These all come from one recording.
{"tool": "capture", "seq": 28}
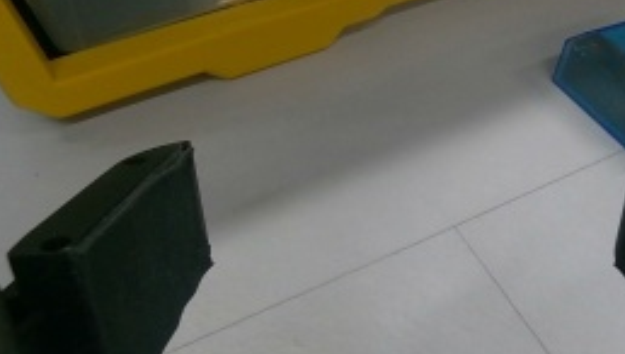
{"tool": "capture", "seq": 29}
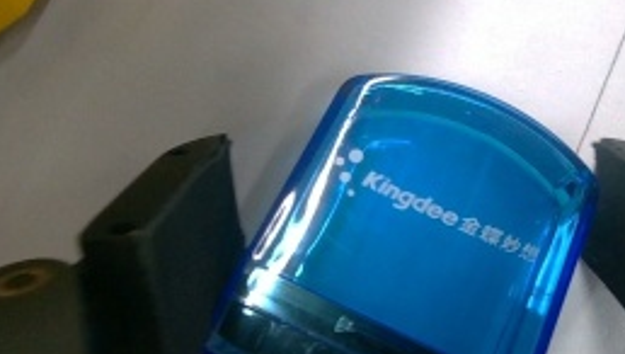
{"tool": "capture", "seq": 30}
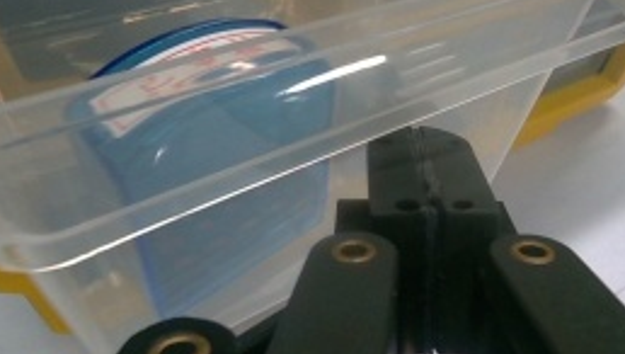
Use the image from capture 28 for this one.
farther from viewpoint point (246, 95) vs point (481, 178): Point (246, 95).
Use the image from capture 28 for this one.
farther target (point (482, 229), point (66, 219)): Point (482, 229).
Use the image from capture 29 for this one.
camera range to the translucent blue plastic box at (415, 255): 8.1 centimeters.
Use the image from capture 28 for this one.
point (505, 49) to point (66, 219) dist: 21.3 centimeters.
